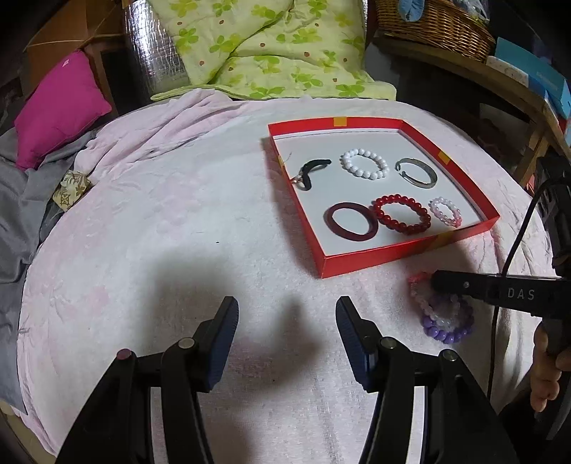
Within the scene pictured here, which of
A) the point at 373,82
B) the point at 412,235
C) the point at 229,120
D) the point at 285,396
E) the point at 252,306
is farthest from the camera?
the point at 373,82

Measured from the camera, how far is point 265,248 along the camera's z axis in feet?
0.692

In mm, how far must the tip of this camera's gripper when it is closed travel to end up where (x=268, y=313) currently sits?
47

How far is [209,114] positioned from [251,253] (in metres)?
0.401

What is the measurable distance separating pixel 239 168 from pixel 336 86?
513 millimetres

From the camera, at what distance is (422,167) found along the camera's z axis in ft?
0.886

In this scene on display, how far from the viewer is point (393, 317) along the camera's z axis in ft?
0.521

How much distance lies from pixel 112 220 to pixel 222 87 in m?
0.506

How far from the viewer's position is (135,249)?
217 mm

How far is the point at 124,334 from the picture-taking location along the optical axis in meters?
0.157

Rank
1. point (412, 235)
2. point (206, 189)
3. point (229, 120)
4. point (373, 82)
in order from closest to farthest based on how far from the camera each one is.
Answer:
1. point (412, 235)
2. point (206, 189)
3. point (229, 120)
4. point (373, 82)

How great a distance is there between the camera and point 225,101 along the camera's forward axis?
1.543 feet

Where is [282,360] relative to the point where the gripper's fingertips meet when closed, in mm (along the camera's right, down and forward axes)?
(-1, 51, 17)

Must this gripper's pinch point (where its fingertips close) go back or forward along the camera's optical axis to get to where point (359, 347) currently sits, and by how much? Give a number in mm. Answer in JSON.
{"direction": "back", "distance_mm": 51}

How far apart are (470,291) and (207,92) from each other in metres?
0.620

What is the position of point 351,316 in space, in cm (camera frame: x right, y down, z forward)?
(3.3, 3.5, 10.0)

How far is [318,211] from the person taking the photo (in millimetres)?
223

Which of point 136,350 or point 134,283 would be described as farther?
point 134,283

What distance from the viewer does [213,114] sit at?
1.397ft

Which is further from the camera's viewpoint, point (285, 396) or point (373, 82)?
point (373, 82)

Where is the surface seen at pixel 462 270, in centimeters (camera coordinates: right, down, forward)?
(18.8, 2.7, 17.4)

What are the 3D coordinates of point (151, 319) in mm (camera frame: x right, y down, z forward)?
(-124, 69, 167)

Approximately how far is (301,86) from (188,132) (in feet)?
1.328

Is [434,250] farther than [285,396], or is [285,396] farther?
[434,250]

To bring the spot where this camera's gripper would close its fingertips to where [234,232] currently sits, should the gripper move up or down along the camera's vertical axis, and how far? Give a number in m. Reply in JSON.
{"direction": "up", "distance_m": 0.048}

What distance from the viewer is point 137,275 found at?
7.70 inches

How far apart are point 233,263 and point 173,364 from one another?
5.66 inches
